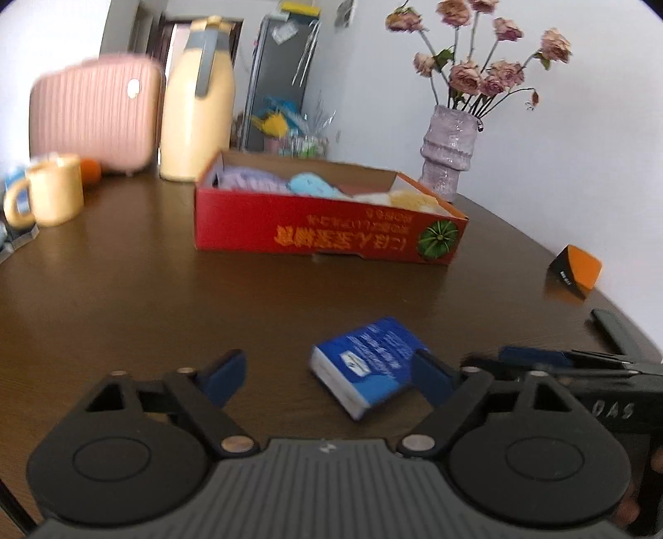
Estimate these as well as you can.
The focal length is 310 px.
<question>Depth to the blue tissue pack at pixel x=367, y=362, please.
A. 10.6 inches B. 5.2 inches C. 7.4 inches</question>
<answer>C</answer>
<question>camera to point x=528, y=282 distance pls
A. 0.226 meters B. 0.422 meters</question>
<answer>B</answer>
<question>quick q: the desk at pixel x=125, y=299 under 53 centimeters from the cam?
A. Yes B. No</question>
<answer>A</answer>
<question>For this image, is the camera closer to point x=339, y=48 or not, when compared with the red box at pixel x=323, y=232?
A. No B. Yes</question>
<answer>A</answer>
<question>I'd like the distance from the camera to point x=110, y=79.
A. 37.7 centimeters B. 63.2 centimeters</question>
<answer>A</answer>
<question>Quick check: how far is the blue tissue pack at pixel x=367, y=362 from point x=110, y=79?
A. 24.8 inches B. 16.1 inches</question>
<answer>A</answer>
